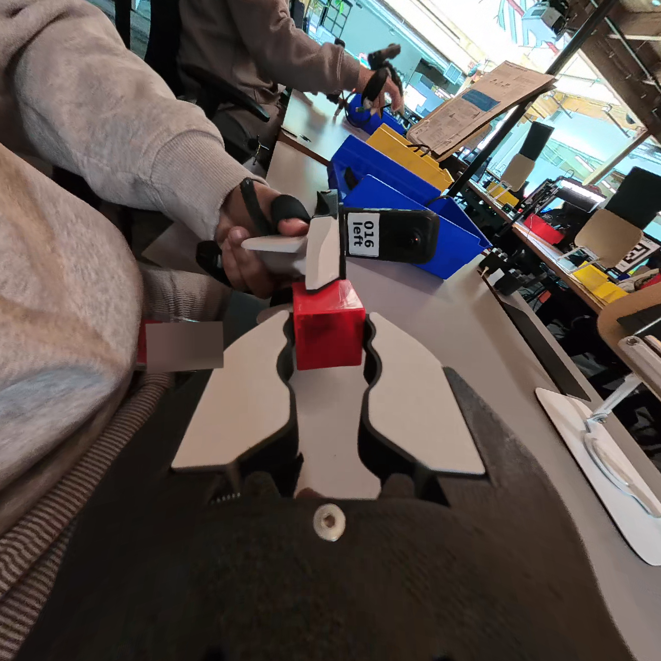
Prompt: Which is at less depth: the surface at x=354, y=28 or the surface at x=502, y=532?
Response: the surface at x=502, y=532

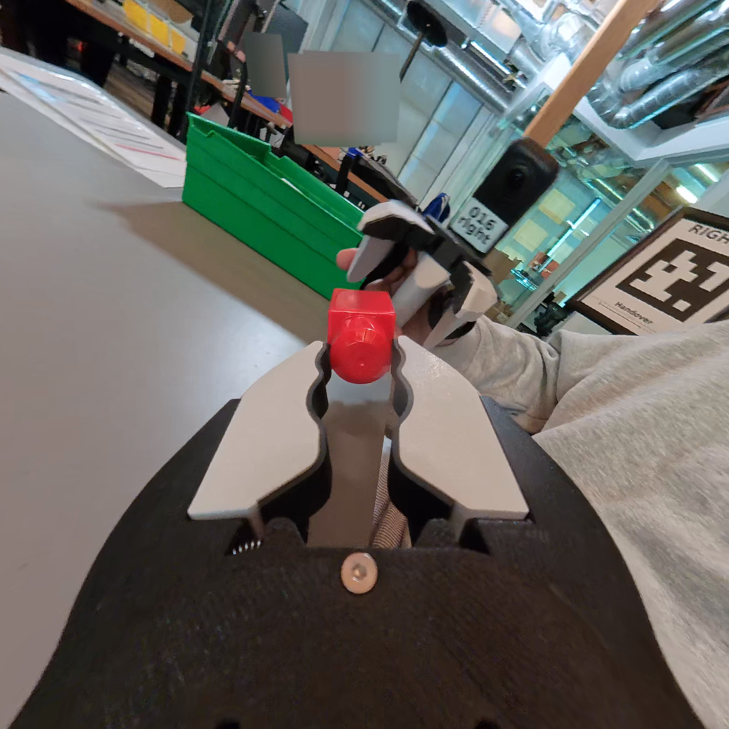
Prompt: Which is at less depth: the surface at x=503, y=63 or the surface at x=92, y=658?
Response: the surface at x=92, y=658

